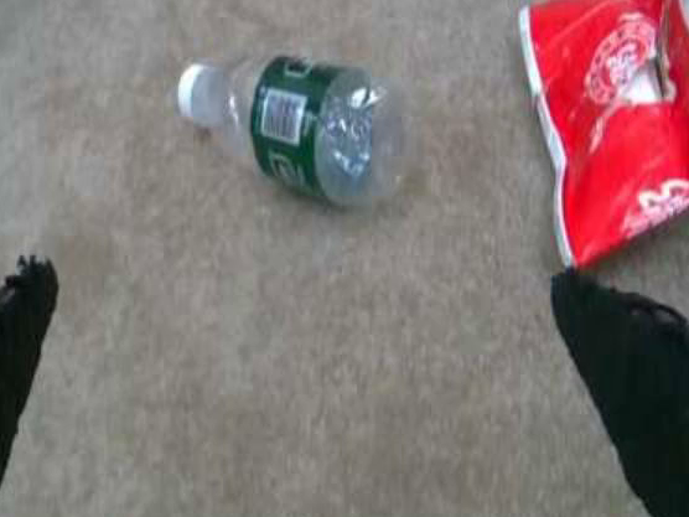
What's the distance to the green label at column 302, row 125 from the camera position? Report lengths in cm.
34.8

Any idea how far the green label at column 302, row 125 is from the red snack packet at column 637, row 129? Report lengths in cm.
17.0

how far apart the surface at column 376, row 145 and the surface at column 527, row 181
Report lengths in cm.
9.6

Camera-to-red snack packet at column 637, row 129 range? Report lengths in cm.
32.7

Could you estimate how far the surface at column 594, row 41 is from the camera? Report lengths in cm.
37.1

